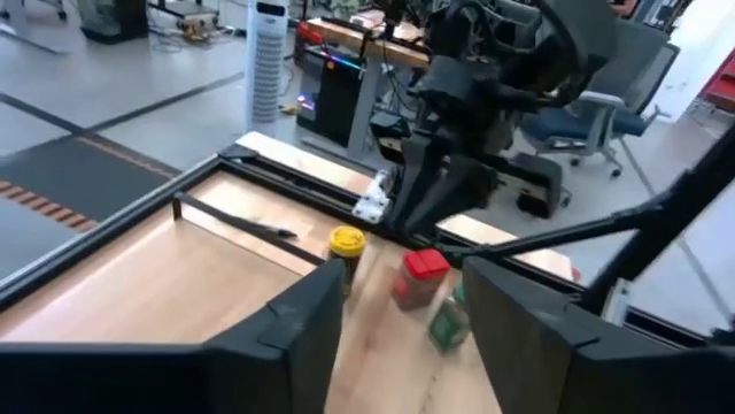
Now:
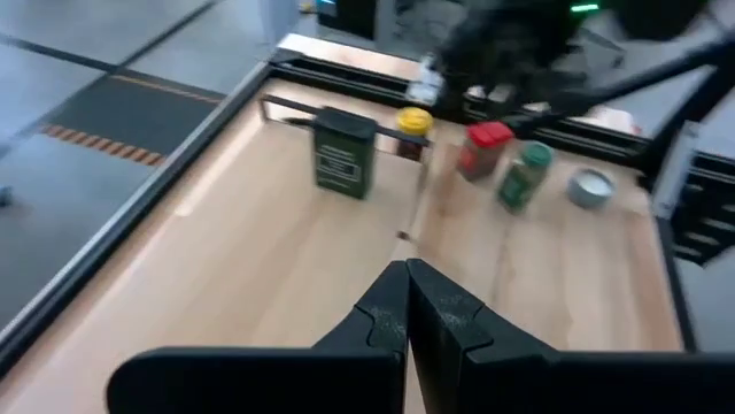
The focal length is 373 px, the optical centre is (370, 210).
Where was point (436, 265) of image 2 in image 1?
[347, 411]
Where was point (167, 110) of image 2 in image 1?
[122, 179]
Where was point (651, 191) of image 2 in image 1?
hidden
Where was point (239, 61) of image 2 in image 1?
[212, 145]
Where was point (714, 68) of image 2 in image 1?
[641, 232]
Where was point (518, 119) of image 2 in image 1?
[460, 249]
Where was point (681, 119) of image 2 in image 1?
[614, 276]
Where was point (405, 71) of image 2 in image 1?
[357, 185]
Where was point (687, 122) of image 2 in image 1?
[620, 280]
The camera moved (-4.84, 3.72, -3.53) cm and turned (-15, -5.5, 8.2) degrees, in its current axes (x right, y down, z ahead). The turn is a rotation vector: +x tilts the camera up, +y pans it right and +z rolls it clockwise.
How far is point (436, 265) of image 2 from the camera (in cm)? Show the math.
Match in image 1: (347, 411)
Lens distortion: small
With the camera's turn undone = (347, 411) rotated by (15, 5.5, -8.2) degrees = (403, 297)
Shift in x = 403 - 436 = -33 px
Pixels from centre = 403 - 370 = 33 px
Depth = (focal length × move right - pixels from centre × move ahead) / shift = (373 × (-4.84) - 33 × (-3.53)) / (-33) = (-1805.32 - (-116.49)) / (-33) = -1688.83 / (-33) = 51.2 cm
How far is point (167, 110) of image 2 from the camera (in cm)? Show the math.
Match in image 1: (122, 179)
Lens distortion: small
With the camera's turn undone = (122, 179) rotated by (15, 5.5, -8.2) degrees = (153, 115)
Shift in x = 153 - 167 = -14 px
Pixels from centre = 153 - 370 = -217 px
Depth = (focal length × move right - pixels from centre × move ahead) / shift = (373 × (-4.84) - (-217) × (-3.53)) / (-14) = (-1805.32 - 766.01) / (-14) = -2571.33 / (-14) = 183.7 cm
